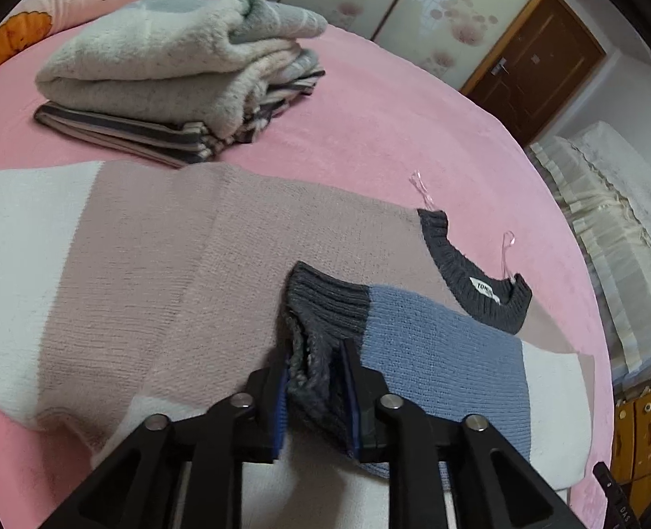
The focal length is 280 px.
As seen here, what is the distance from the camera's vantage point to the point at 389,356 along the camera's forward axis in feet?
0.462

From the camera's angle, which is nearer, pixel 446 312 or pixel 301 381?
pixel 301 381

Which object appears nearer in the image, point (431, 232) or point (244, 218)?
point (244, 218)

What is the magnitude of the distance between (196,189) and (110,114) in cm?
11.9

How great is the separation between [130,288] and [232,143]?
6.22 inches

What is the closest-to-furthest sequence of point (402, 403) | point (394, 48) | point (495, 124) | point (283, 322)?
point (402, 403) → point (283, 322) → point (495, 124) → point (394, 48)

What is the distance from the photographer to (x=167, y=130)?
0.513ft

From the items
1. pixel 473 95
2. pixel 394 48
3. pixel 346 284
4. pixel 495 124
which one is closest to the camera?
pixel 346 284

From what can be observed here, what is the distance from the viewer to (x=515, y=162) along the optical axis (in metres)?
0.683

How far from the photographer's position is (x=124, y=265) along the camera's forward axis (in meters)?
0.111

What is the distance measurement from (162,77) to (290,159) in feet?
0.412

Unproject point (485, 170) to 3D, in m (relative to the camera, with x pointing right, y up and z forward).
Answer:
(0.294, 0.175, 0.437)

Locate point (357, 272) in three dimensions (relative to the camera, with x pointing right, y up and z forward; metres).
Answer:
(0.019, -0.005, 0.165)

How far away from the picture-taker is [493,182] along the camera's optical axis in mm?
425

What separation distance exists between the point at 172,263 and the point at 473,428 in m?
0.139

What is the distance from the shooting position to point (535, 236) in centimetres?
39.1

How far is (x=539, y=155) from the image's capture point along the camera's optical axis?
4.431ft

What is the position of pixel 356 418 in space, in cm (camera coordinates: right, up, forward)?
(0.9, -4.5, 7.3)

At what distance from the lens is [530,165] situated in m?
0.805

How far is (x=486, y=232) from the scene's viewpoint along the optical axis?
29.3 cm

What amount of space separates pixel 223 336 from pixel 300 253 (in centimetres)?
6.3

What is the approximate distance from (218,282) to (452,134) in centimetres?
54.5

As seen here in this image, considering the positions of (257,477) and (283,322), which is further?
(283,322)
